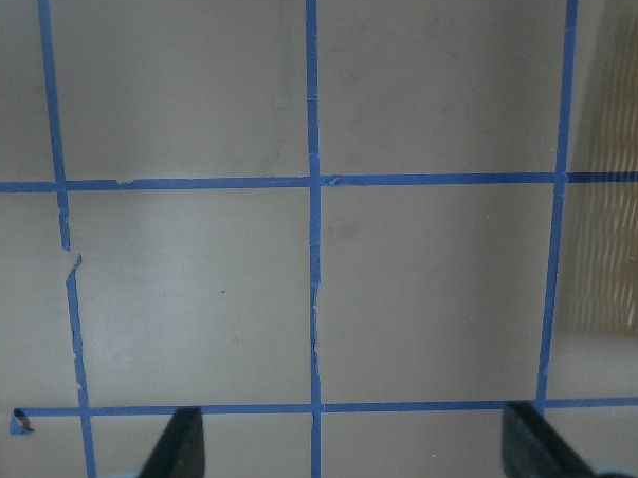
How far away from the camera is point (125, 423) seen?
20.57 inches

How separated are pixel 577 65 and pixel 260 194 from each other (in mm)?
318

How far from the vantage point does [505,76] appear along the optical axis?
0.457 meters

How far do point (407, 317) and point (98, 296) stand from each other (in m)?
0.313

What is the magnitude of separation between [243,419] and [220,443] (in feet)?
0.127

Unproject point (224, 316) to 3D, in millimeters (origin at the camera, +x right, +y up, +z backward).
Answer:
(-96, -79, -500)

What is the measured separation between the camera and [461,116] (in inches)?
18.27

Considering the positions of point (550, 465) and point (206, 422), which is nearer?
point (550, 465)

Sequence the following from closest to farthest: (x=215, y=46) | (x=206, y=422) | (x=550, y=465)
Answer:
(x=550, y=465)
(x=215, y=46)
(x=206, y=422)

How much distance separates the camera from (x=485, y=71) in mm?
456

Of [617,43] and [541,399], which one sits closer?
[617,43]

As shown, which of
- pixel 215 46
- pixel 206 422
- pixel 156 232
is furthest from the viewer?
pixel 206 422

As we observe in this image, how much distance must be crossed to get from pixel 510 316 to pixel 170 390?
1.182ft

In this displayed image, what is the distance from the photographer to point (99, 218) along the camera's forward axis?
0.477 metres

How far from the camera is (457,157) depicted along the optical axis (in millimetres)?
472

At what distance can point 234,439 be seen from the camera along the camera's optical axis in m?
0.528

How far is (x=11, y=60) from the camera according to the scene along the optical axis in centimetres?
44.5

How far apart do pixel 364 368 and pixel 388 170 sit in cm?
20.6

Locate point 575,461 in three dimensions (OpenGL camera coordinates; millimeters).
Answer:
(58, -51, -112)

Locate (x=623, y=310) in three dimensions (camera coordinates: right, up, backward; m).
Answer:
(0.312, -0.073, -0.506)

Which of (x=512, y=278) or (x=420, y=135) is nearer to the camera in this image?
(x=420, y=135)

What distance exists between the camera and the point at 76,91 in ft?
1.484

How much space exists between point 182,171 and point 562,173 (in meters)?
0.365
